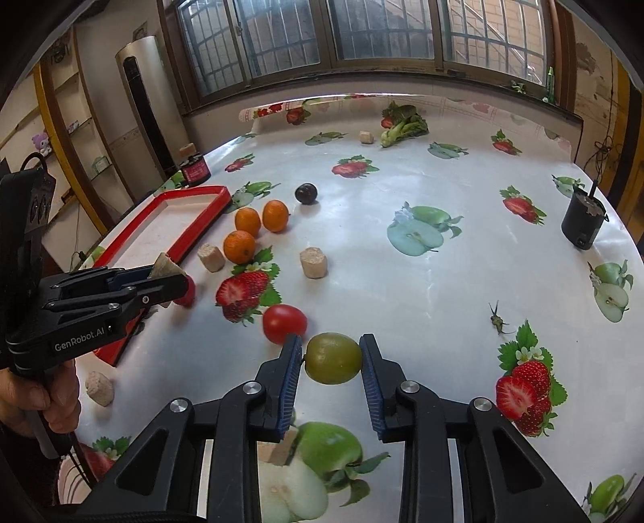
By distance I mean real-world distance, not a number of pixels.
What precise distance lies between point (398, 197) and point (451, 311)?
169 mm

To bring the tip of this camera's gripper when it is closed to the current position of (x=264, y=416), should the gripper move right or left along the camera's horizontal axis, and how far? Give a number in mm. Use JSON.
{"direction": "left", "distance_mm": 21}

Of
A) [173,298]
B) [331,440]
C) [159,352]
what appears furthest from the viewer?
[159,352]

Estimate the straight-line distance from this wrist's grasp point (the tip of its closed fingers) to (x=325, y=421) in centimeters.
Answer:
6.1

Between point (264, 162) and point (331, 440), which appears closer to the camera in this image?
point (331, 440)

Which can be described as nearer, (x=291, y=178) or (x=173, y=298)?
(x=173, y=298)

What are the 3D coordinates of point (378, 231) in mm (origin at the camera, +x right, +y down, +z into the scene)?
(53, -49, 256)

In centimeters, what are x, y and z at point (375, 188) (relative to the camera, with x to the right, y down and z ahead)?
(6.3, -11.8, 31.2)

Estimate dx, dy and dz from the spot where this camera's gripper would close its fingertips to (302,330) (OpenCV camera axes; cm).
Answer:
(-2.0, 0.2, 4.9)

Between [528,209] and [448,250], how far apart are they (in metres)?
0.172

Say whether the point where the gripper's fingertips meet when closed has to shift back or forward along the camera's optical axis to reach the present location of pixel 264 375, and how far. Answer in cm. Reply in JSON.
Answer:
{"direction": "back", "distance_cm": 4.4}

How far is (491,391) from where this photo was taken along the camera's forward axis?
13.4 cm

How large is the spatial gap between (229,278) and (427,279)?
0.195 metres

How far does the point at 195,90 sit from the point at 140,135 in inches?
24.58

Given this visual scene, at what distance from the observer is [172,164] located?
1.552 metres

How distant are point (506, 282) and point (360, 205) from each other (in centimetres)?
18.8

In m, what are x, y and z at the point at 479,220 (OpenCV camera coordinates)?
(0.178, -0.067, 0.247)

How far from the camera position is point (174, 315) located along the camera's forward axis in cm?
22.3

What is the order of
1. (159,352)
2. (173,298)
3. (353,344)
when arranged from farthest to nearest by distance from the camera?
(159,352)
(173,298)
(353,344)

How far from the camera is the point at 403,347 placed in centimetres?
17.1

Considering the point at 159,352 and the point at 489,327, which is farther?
the point at 159,352

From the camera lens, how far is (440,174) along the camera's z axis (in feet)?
1.060

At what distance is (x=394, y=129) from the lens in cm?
40.6

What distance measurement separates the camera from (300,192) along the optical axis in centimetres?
29.6

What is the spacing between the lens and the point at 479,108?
38.1 centimetres

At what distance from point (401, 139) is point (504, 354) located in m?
0.444

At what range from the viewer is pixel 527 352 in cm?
14.3
